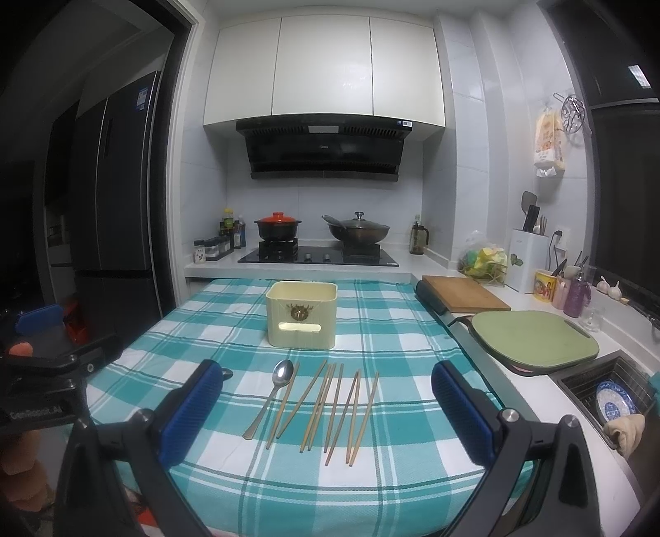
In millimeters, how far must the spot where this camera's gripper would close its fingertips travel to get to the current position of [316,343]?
457

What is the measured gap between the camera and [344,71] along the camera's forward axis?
92.7 cm

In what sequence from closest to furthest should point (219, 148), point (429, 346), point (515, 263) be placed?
1. point (429, 346)
2. point (515, 263)
3. point (219, 148)

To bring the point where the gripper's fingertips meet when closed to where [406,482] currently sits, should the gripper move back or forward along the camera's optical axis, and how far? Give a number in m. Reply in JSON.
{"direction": "forward", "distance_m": 0.119}

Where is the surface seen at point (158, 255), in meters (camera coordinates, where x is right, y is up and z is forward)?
(-0.762, 0.136, 0.967)

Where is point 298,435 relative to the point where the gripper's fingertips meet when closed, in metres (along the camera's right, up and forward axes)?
(-0.043, -0.192, 0.209)

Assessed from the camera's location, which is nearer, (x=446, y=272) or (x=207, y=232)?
(x=446, y=272)

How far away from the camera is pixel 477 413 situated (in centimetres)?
7.1

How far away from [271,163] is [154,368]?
1255mm

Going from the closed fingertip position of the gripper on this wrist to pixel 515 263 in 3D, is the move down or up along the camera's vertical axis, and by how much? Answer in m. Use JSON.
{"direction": "up", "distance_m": 0.127}

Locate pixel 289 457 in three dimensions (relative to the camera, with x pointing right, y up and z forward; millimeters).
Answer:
(-51, -240, 295)

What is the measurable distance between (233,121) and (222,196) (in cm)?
51.4

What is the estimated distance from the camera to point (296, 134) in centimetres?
119.0

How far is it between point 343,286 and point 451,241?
572 mm

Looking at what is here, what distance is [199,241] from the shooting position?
1079 millimetres

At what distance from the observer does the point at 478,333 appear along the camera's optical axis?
48.9 centimetres

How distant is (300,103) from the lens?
39.19 inches

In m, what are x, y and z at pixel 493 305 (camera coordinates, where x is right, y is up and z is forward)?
(0.496, -0.057, 0.632)

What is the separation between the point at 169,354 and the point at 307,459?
1.376ft

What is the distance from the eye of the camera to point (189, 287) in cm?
109.0

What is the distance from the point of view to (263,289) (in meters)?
0.96

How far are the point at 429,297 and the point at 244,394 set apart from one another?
635 millimetres

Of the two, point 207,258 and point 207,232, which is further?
point 207,232

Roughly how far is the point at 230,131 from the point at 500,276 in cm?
158.7

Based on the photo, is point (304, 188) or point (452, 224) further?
point (304, 188)

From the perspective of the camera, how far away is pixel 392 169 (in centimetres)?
133.8

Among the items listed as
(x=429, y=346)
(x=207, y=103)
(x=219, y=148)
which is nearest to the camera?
(x=429, y=346)
